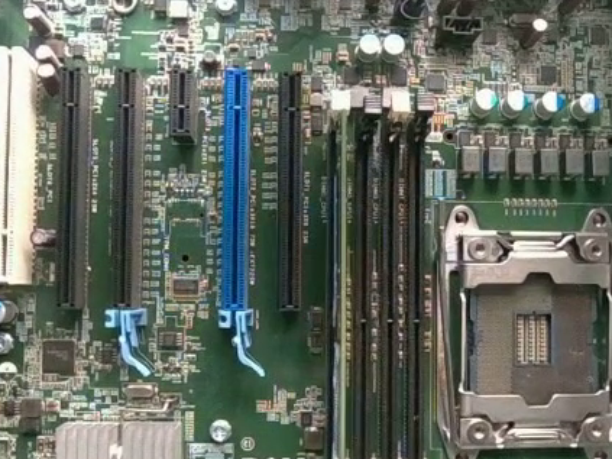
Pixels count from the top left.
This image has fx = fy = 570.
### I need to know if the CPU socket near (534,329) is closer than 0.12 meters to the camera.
No

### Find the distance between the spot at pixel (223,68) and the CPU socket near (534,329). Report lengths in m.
About 0.16 meters

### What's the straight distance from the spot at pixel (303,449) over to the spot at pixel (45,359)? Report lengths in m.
About 0.10 meters

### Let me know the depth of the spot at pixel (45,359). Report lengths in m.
About 0.21 meters

